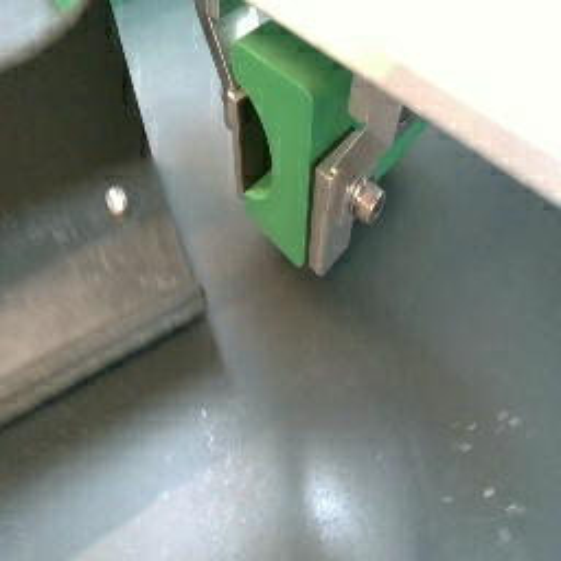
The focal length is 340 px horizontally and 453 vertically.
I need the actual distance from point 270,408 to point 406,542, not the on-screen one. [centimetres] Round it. The distance is about 6cm.
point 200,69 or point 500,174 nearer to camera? Point 500,174, it seems.
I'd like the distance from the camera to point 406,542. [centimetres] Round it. I'd say 11cm.
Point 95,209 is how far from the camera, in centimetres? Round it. 17cm from the camera.
